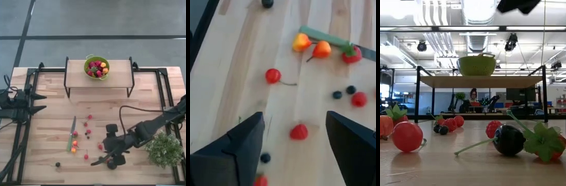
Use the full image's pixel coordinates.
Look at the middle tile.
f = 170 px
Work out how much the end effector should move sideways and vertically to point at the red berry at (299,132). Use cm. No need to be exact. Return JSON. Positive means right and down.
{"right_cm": 1, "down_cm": 9}

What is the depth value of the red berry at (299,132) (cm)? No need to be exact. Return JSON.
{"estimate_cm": 25}

